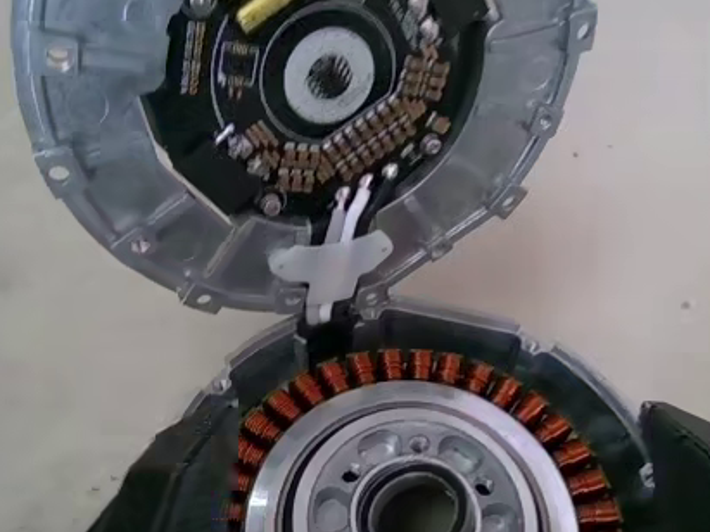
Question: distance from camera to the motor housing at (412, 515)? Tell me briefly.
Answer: The distance between the lens and the motor housing at (412, 515) is 11.8 cm.

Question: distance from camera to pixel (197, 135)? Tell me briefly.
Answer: The distance between the lens and pixel (197, 135) is 11.4 cm.

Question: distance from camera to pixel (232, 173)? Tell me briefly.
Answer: The distance between the lens and pixel (232, 173) is 11.9 cm.

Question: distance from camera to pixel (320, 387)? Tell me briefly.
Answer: The distance between the lens and pixel (320, 387) is 13.8 cm.

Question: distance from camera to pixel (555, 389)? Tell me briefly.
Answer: The distance between the lens and pixel (555, 389) is 13.7 cm.

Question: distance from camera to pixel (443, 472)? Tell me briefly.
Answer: The distance between the lens and pixel (443, 472) is 12.1 cm.

